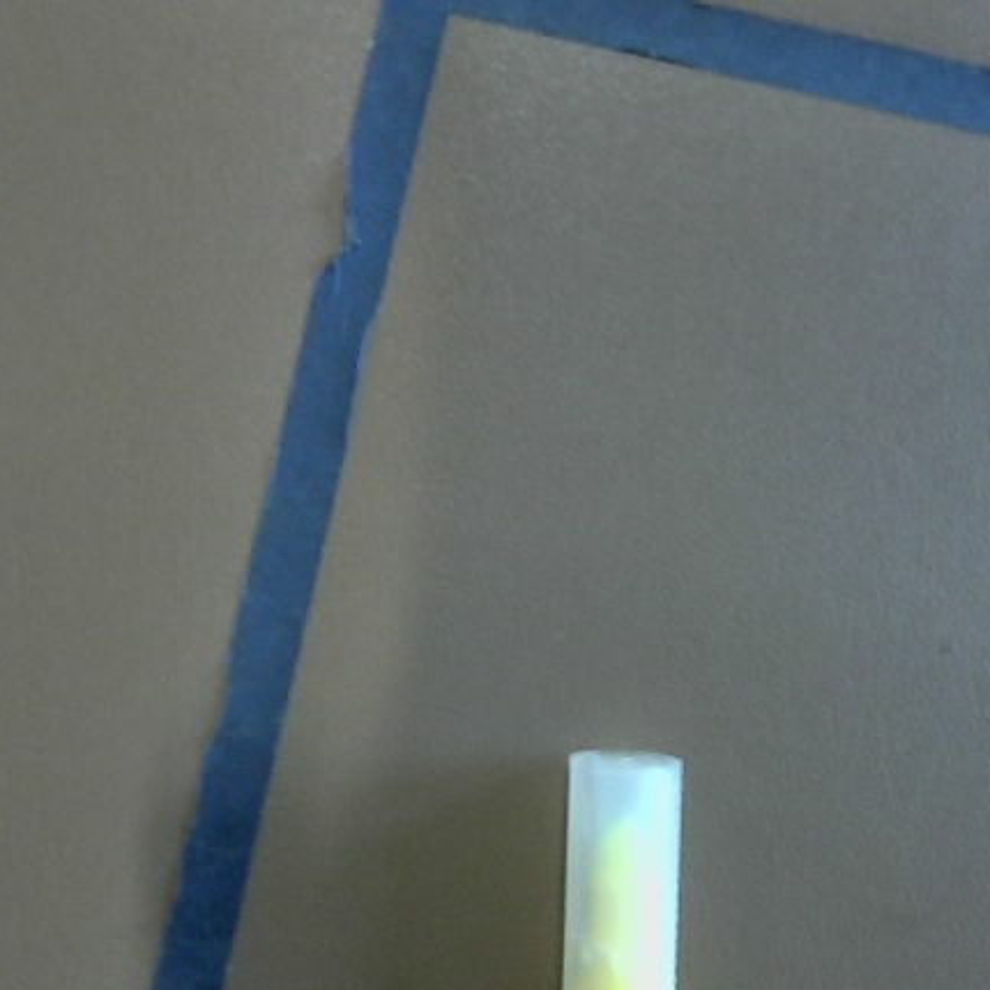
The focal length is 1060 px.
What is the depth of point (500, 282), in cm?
16.0
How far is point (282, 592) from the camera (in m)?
0.157
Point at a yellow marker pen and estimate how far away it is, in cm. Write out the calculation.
Location: (620, 922)
Opposite edges: (564, 927), (674, 930)
Apparent size = √((674 − 564)² + (930 − 927)²) = 110 px
Real size ≈ 1.6 cm
Distance from the camera = focal length × real size / apparent size = 1060 × 1.6 / 110 = 15.4 cm
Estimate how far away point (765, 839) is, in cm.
15.7
